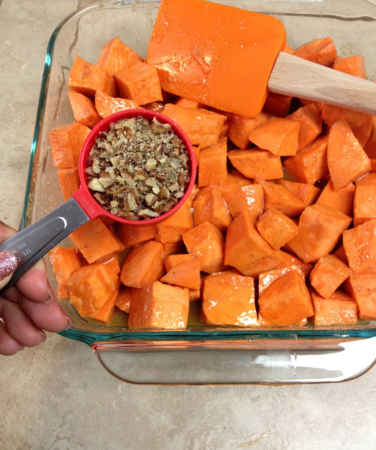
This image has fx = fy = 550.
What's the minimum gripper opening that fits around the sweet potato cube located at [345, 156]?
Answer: The sweet potato cube located at [345, 156] measures 2.3 cm across.
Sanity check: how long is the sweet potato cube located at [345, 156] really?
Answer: The object referred to as the sweet potato cube located at [345, 156] is roughly 4.0 cm long.
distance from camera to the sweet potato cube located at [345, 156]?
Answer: Measured from the camera, the sweet potato cube located at [345, 156] is 33.9 cm away.
